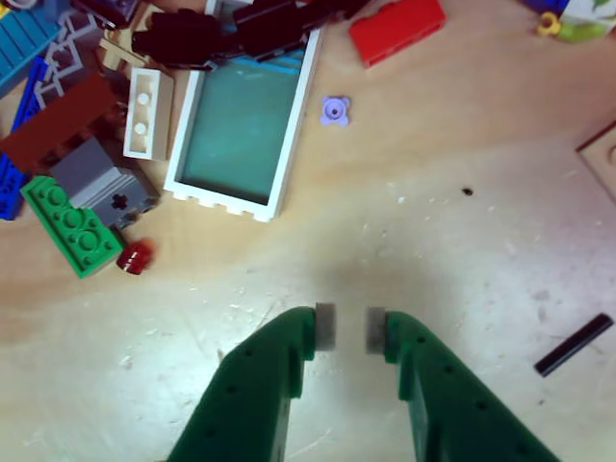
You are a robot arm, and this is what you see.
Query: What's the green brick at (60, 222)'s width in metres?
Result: 0.025 m.
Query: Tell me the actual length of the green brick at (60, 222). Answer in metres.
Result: 0.057 m.
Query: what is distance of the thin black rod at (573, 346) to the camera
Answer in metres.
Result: 0.151 m.
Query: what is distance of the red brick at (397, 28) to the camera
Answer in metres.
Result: 0.150 m.
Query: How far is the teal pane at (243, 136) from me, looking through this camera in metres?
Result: 0.163 m.
